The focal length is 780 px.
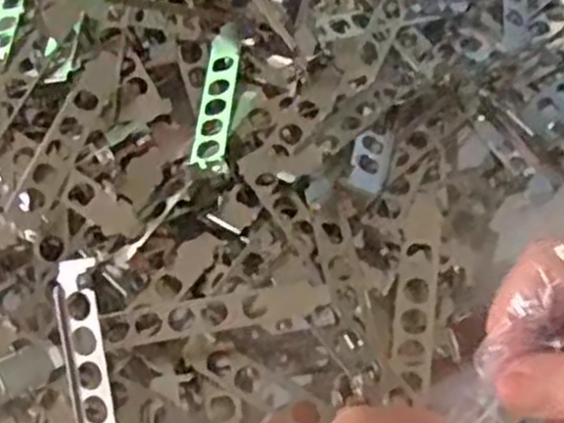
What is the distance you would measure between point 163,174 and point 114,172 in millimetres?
25

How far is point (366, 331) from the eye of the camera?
371mm

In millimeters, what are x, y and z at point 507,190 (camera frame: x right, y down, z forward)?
(120, -11, 426)

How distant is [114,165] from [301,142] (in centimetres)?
9.9

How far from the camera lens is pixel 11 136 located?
1.282 feet

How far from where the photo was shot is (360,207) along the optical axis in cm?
40.2

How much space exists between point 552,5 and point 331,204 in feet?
0.66

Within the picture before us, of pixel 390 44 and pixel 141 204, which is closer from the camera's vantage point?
pixel 141 204

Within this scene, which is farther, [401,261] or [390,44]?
[390,44]

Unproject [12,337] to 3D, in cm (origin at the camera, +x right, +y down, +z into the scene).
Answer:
(-12.5, 5.8, 35.5)

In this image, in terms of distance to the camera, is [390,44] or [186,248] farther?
[390,44]

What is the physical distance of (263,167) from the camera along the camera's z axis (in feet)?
1.31

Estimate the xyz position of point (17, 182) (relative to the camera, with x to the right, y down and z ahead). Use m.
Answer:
(-0.131, -0.014, 0.382)

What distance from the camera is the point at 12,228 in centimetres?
37.3

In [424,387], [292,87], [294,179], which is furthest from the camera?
[292,87]

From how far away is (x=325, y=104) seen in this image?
0.43 metres

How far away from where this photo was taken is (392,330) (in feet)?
1.23

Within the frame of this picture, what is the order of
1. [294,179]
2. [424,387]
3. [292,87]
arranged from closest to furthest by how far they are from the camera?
[424,387], [294,179], [292,87]

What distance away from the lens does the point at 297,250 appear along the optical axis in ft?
1.25

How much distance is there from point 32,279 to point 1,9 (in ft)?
0.60

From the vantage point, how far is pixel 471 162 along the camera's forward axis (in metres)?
0.43

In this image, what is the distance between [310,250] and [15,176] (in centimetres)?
15.1

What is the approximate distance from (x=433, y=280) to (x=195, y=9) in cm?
21.2
